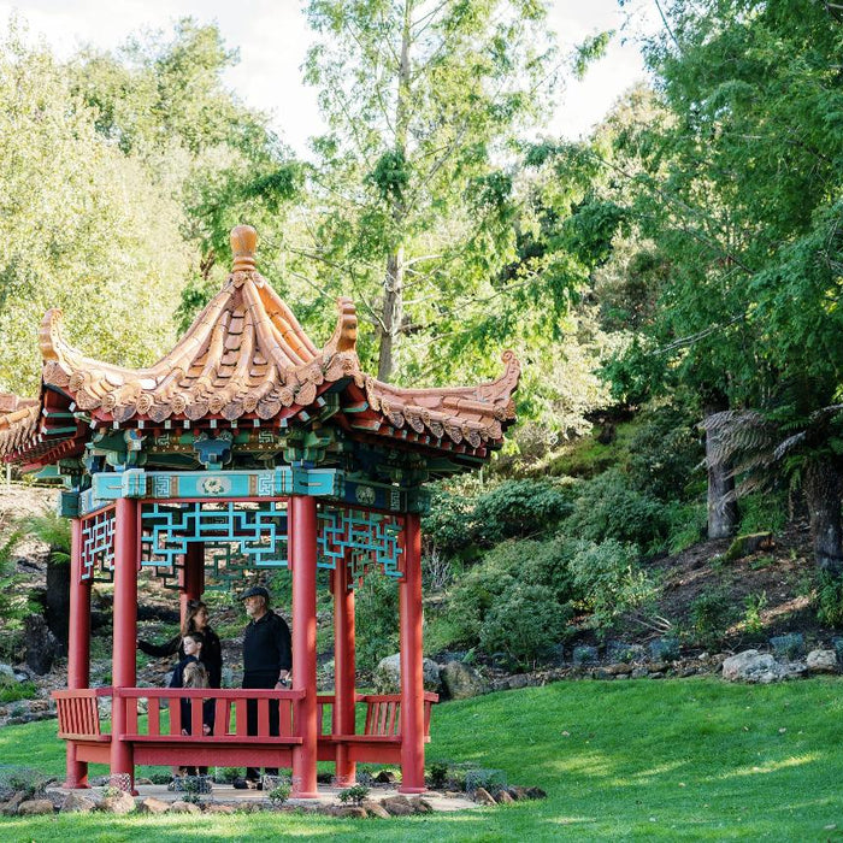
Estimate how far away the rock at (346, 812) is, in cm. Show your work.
Edges: (329, 811), (367, 812)
Physical span ≈ 29.0 cm
Span in the image = sqrt((367 - 329)^2 + (812 - 811)^2) = 38 px
Focal length ≈ 1320 px
Depth = focal length * physical span / span in the image = 1320 * 29.0 / 38 = 1007.4 cm
